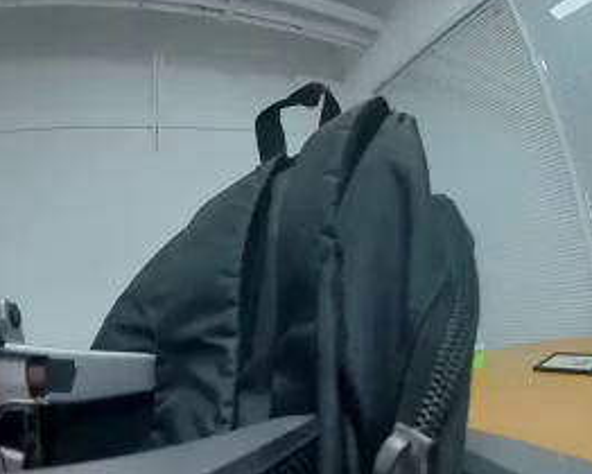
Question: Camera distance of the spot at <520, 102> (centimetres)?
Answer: Close to 124.5 cm.

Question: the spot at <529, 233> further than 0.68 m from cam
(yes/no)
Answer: yes

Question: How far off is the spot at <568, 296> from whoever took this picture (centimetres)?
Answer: The spot at <568, 296> sits about 110.3 cm away.

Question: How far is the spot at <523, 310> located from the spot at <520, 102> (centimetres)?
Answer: Somewhere around 95.0 cm.

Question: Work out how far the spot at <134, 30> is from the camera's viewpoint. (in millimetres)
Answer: Maybe 1863 mm.

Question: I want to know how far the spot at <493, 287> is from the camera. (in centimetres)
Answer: Roughly 144.5 cm.

